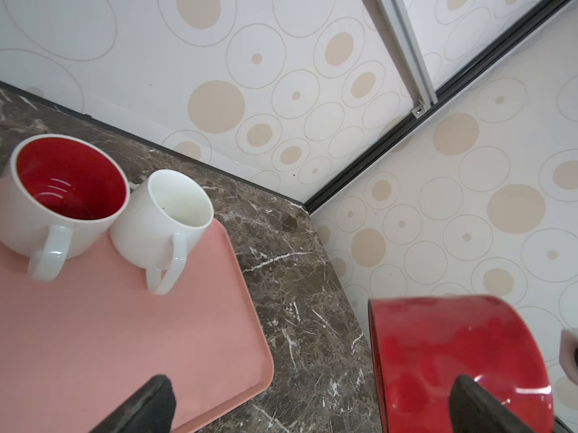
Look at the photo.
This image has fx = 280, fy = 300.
If the camera image were accidentally flipped horizontally once, which side of the gripper would the white mug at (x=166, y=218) be on, right or left?
right
For a narrow frame that holds only half the photo, right or left, which half should go in so the white mug is included?
left
